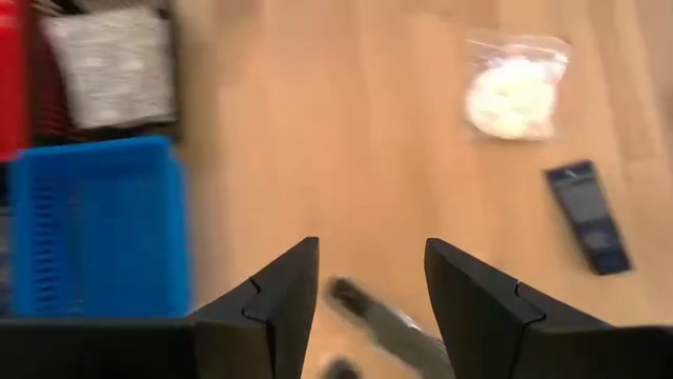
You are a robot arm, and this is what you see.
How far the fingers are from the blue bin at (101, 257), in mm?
288
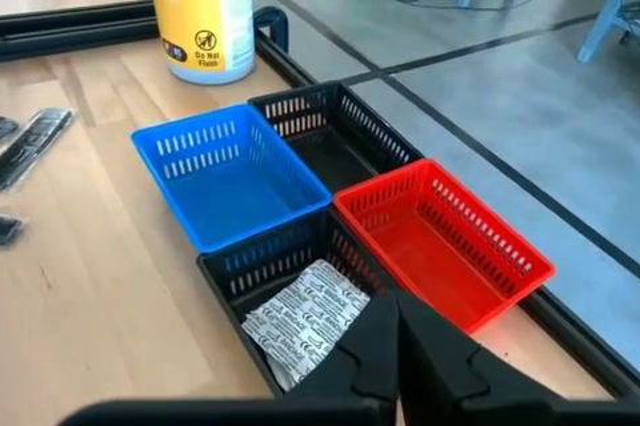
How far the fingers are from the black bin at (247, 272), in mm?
244
